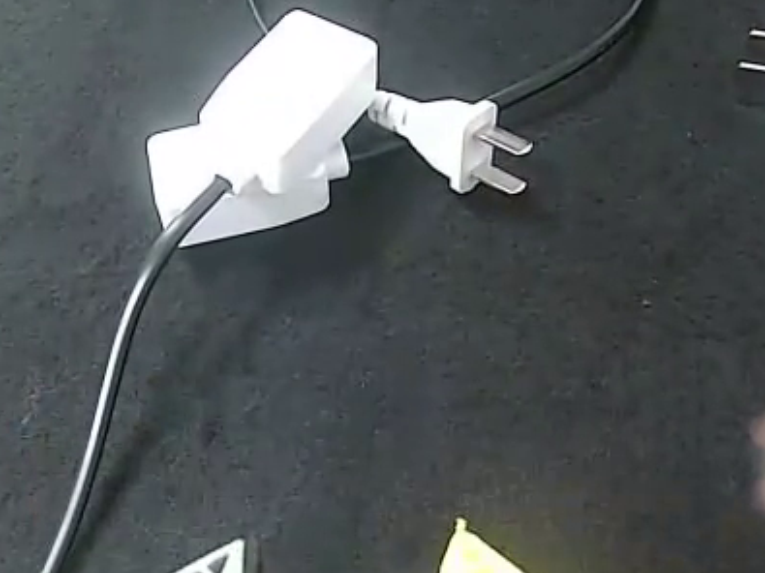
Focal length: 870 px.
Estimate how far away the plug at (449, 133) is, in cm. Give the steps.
True size ≈ 2.2 cm
Opposite edges: (445, 177), (453, 98)
Size in pixels = √((453 − 445)² + (177 − 98)²) = 79 px
Depth = focal length × true size / size in pixels = 870 × 2.2 / 79 = 24.2 cm
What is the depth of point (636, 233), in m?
0.248
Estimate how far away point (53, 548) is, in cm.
23.8
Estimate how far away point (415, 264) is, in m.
0.259
